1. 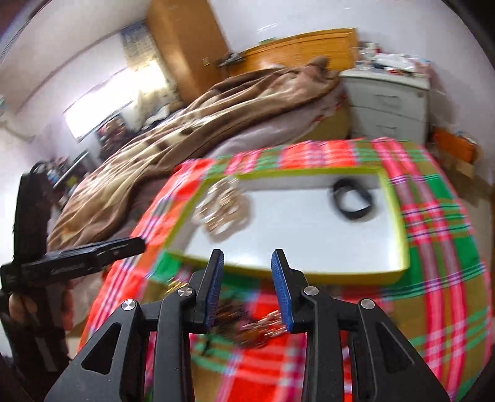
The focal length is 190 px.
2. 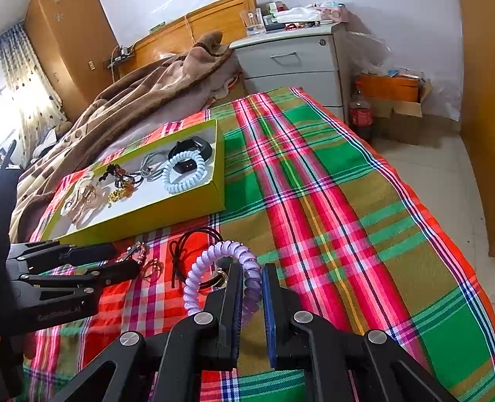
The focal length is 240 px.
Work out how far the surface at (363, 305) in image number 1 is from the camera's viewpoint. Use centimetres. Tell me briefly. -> Close to 6.2 centimetres.
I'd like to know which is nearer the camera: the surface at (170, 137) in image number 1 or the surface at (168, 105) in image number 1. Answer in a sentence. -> The surface at (170, 137) in image number 1 is the nearer one.
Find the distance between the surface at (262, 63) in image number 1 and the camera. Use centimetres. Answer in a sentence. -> The surface at (262, 63) in image number 1 sits about 132.7 centimetres away.
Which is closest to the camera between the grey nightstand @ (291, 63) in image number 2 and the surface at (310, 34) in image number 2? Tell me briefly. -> The surface at (310, 34) in image number 2.
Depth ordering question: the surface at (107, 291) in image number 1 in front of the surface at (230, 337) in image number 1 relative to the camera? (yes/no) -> No.
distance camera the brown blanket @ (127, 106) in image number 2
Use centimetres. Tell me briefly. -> Roughly 68.1 centimetres from the viewpoint.
